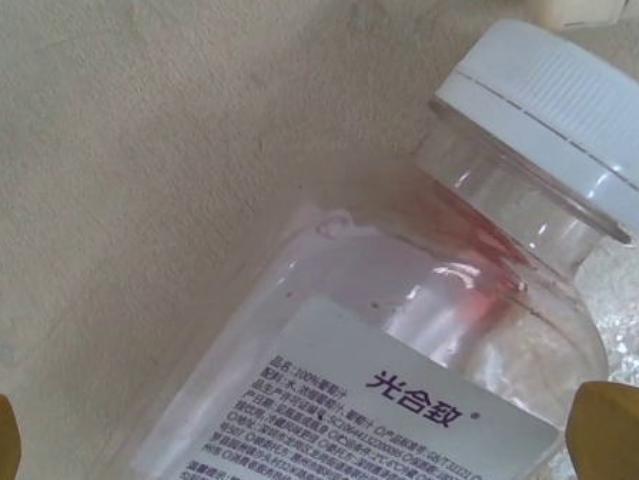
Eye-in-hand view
Less than 80 mm from the camera: is that where pixel x=231, y=187 is?
a: No
b: Yes
a: No
Less than 300 mm from the camera: is that where pixel x=227, y=66 is?
a: Yes
b: No
a: Yes
Less than 200 mm from the camera: is that where pixel x=206, y=386 is?
a: No
b: Yes
b: Yes
Less than 280 mm from the camera: is that where pixel x=234, y=176 is?
a: No
b: Yes
b: Yes
